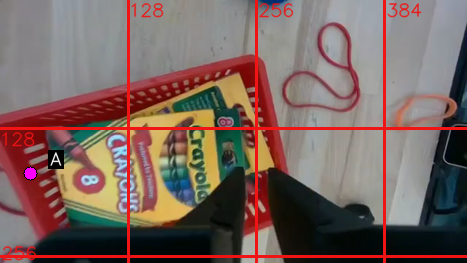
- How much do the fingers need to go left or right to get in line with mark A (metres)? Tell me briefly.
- Just about 0.125 m to the left.
